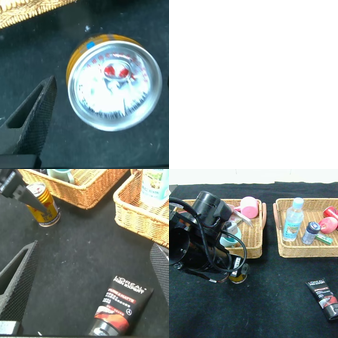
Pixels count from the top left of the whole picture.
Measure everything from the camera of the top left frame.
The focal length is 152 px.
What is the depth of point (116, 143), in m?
0.218
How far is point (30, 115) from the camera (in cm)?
8.3
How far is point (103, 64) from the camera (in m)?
0.091
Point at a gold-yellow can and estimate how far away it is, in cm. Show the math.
Position in the image: (114, 85)
Opposite edges: (66, 82), (161, 82)
Span in pixels = 161 − 66 = 95 px
True span ≈ 6.0 cm
Distance from the camera = focal length × true span ÷ span in pixels = 152 × 6.0 ÷ 95 = 9.6 cm
